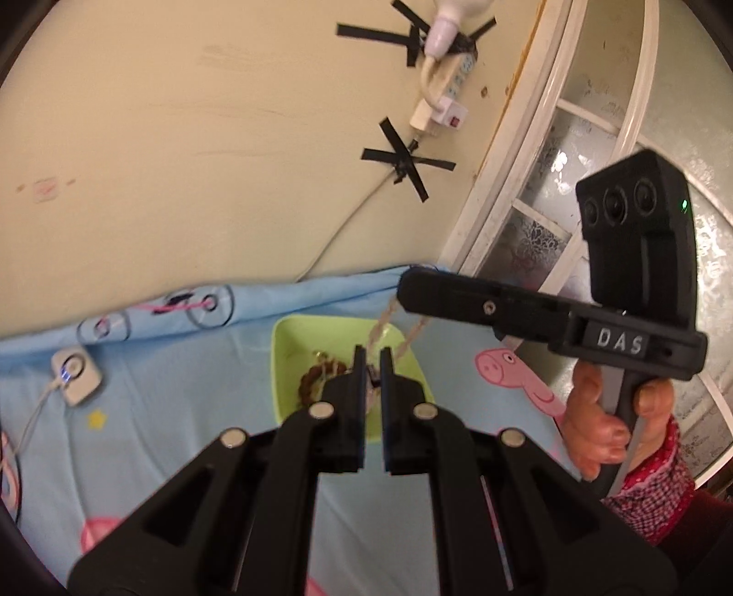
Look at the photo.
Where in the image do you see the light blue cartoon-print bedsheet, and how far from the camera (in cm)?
(192, 367), 28.5 cm
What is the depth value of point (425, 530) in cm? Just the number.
21.2
